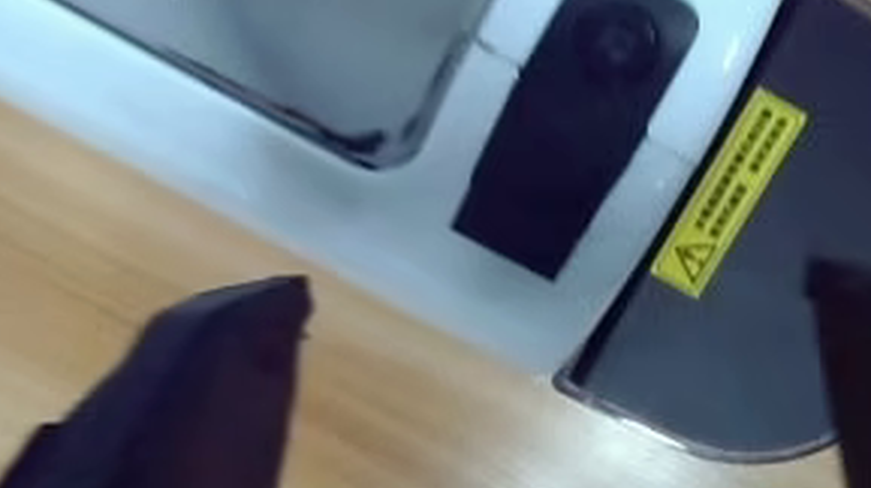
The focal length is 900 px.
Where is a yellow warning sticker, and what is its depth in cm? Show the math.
Pixel: (767, 128)
Edge pixels: (674, 284), (784, 101)
Apparent span = √((784 − 674)² + (284 − 101)²) = 214 px
Real span ≈ 4.5 cm
Depth = focal length × real span / apparent span = 900 × 4.5 / 214 = 18.9 cm
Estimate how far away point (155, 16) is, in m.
0.14
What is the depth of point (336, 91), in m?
0.14
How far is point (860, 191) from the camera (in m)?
0.19
